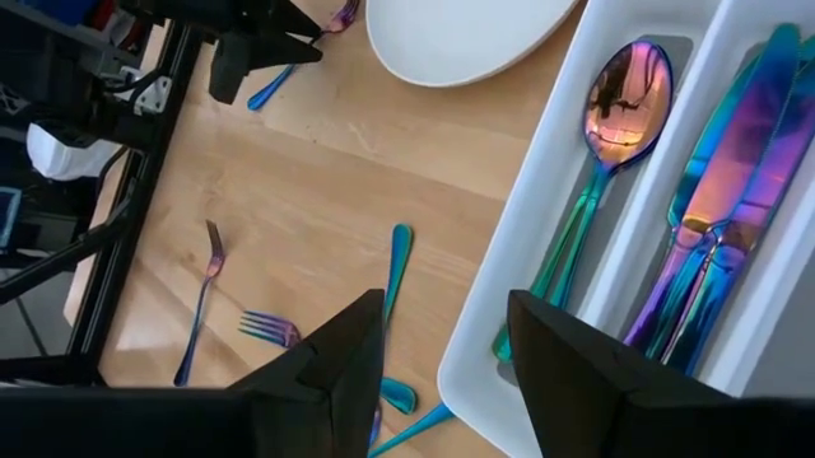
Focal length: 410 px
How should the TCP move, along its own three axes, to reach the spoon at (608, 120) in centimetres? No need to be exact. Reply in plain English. The arm brings its fingertips to the spoon at (608, 120) by translating the gripper 10 cm to the right, 3 cm up and 15 cm forward.
